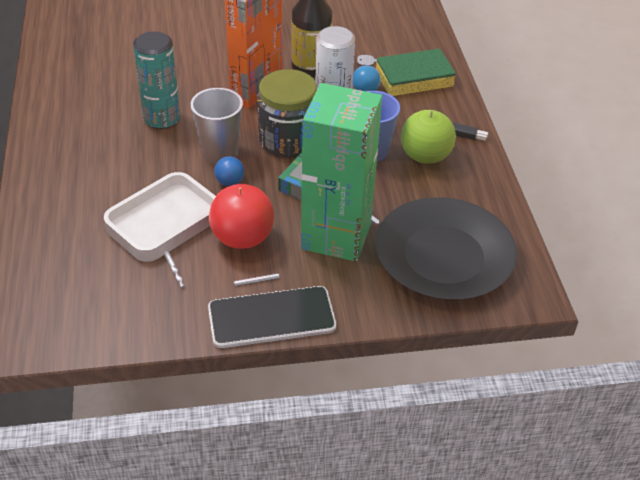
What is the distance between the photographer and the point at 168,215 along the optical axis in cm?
121.1

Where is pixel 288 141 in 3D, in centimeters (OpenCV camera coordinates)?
(-4.3, -13.5, 127.5)

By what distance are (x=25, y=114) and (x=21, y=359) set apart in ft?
1.47

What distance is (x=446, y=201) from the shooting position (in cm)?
122.1

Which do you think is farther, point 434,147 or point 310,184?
point 434,147

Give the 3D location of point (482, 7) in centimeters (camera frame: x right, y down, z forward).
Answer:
(56.5, -80.8, 324.0)

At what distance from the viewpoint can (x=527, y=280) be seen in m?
1.15

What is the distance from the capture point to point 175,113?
1.33 metres

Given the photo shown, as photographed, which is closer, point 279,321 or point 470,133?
point 279,321

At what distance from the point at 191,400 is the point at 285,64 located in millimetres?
916

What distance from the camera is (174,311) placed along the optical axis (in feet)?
3.62

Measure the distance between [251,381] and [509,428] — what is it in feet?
4.55

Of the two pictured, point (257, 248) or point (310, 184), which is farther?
point (257, 248)

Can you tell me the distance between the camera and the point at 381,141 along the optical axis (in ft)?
4.16

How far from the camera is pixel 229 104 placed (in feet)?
4.18

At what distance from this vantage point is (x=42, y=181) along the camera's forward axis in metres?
1.25

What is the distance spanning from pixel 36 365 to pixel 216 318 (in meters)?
0.21
